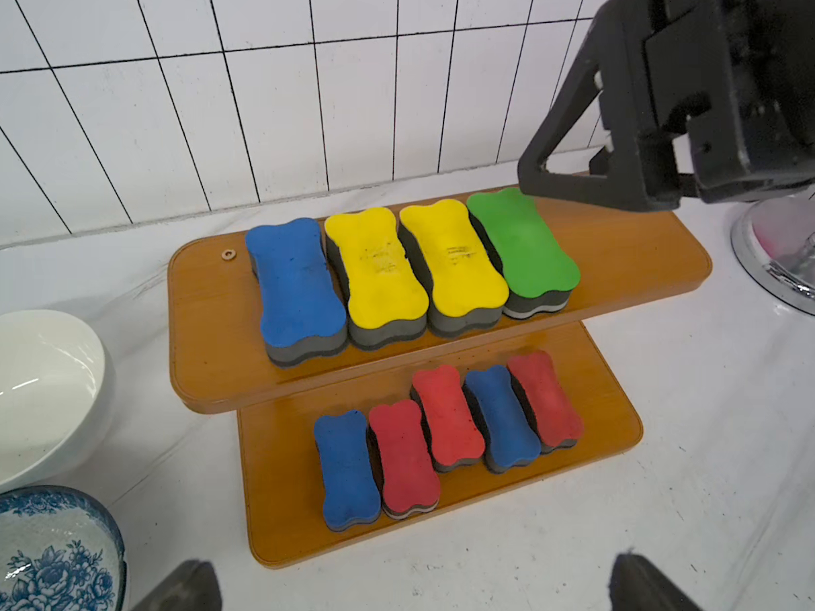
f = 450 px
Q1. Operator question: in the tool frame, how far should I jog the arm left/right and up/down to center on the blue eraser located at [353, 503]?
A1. left by 2.9 centimetres; down by 13.6 centimetres

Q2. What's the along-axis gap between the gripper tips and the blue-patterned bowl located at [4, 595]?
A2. 10.1 centimetres

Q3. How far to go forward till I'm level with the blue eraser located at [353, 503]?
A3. 14.1 centimetres

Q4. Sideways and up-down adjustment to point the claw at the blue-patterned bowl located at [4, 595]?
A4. left by 22.7 centimetres; down by 16.1 centimetres

